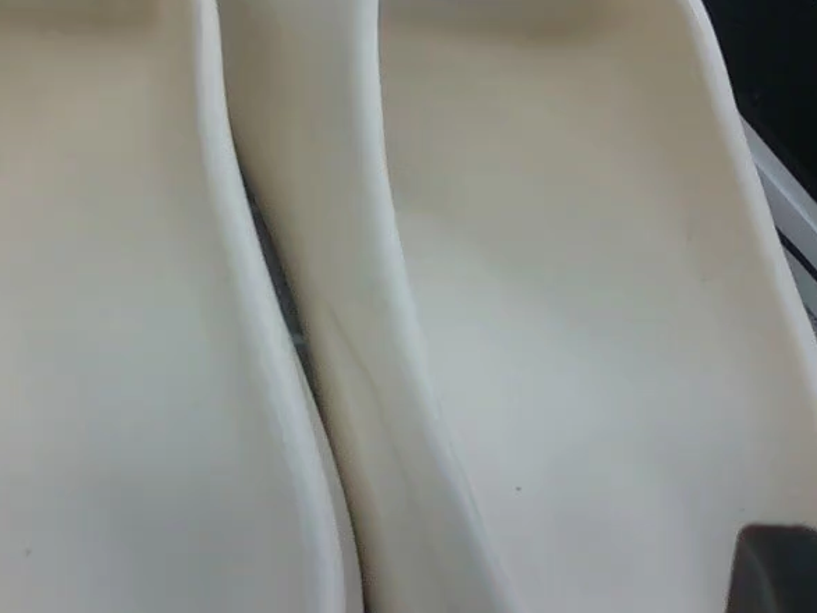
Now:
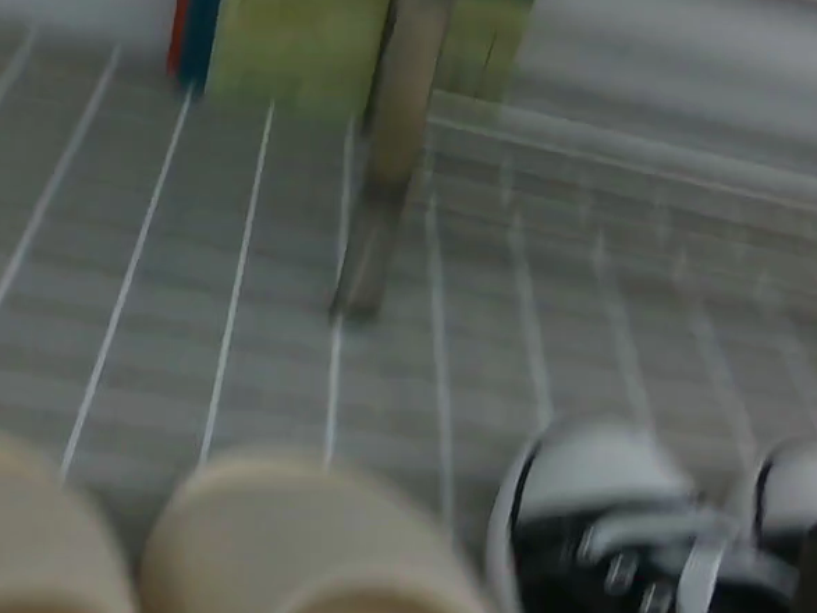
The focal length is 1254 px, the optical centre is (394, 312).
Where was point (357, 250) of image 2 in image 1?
out of view
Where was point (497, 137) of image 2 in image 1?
out of view
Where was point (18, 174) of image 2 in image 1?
out of view
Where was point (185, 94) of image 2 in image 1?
out of view
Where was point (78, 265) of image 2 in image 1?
out of view
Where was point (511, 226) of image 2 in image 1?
out of view
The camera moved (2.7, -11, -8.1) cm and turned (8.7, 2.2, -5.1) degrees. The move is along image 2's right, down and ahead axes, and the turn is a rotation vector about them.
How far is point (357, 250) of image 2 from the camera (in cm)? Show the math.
Same point in image 1: out of view, so can't triangulate
Estimated depth ≈ 54.8 cm
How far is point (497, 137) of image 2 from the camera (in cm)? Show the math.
Same point in image 1: out of view, so can't triangulate
Estimated depth ≈ 69.3 cm
